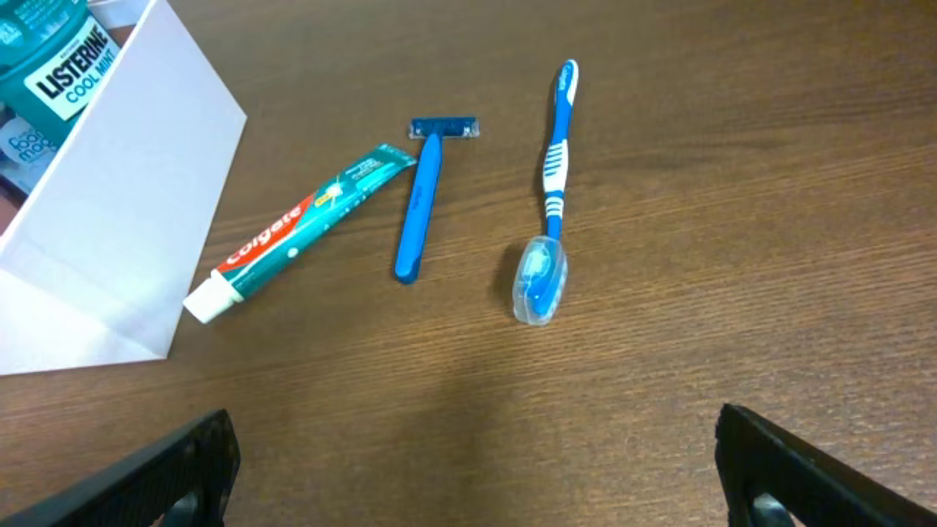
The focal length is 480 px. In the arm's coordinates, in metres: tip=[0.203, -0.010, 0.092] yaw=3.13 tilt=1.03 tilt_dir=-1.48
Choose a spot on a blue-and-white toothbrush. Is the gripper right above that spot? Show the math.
Blue-and-white toothbrush: pixel (538, 283)
Where the gripper would land: (510, 504)
Offset right in the image ≈ 0.017 m
Offset up in the image ≈ 0.084 m
Image right, in the arm's axes = (cos(yaw), sin(yaw)) = (cos(3.13), sin(3.13)) = (-1.000, 0.012)
Image up, in the arm's axes = (-sin(yaw), cos(yaw)) = (-0.012, -1.000)
Move = offset right × image right + offset up × image up = 0.017 × (-1.000, 0.012) + 0.084 × (-0.012, -1.000) = (-0.018, -0.084) m
New position = tip + move = (0.203, -0.010) + (-0.018, -0.084) = (0.185, -0.094) m
Distance to move = √((-0.018)² + (-0.084)²) = 0.086 m
Lined up (within 0.02 m)? 0.086 ≥ 0.02, so no
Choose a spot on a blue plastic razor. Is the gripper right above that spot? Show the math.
Blue plastic razor: pixel (434, 129)
Where the gripper would land: (510, 504)
Offset right in the image ≈ -0.036 m
Offset up in the image ≈ 0.208 m
Image right, in the arm's axes = (cos(yaw), sin(yaw)) = (cos(3.13), sin(3.13)) = (-1.000, 0.012)
Image up, in the arm's axes = (-sin(yaw), cos(yaw)) = (-0.012, -1.000)
Move = offset right × image right + offset up × image up = -0.036 × (-1.000, 0.012) + 0.208 × (-0.012, -1.000) = (0.034, -0.208) m
New position = tip + move = (0.203, -0.010) + (0.034, -0.208) = (0.237, -0.218) m
Distance to move = √(0.034² + (-0.208)²) = 0.211 m
Lined up (within 0.02 m)? 0.211 ≥ 0.02, so no
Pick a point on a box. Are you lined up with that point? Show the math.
Box: pixel (103, 240)
Where the gripper would land: (510, 504)
Offset right in the image ≈ -0.173 m
Offset up in the image ≈ 0.102 m
Image right, in the arm's axes = (cos(yaw), sin(yaw)) = (cos(3.13), sin(3.13)) = (-1.000, 0.012)
Image up, in the arm's axes = (-sin(yaw), cos(yaw)) = (-0.012, -1.000)
Move = offset right × image right + offset up × image up = -0.173 × (-1.000, 0.012) + 0.102 × (-0.012, -1.000) = (0.172, -0.104) m
New position = tip + move = (0.203, -0.010) + (0.172, -0.104) = (0.375, -0.114) m
Distance to move = √(0.172² + (-0.104)²) = 0.201 m
Lined up (within 0.02 m)? 0.201 ≥ 0.02, so no
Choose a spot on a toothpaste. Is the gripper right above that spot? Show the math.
Toothpaste: pixel (252, 265)
Where the gripper would land: (510, 504)
Offset right in the image ≈ -0.126 m
Offset up in the image ≈ 0.111 m
Image right, in the arm's axes = (cos(yaw), sin(yaw)) = (cos(3.13), sin(3.13)) = (-1.000, 0.012)
Image up, in the arm's axes = (-sin(yaw), cos(yaw)) = (-0.012, -1.000)
Move = offset right × image right + offset up × image up = -0.126 × (-1.000, 0.012) + 0.111 × (-0.012, -1.000) = (0.125, -0.113) m
New position = tip + move = (0.203, -0.010) + (0.125, -0.113) = (0.328, -0.123) m
Distance to move = √(0.125² + (-0.113)²) = 0.169 m
Lined up (within 0.02 m)? 0.169 ≥ 0.02, so no
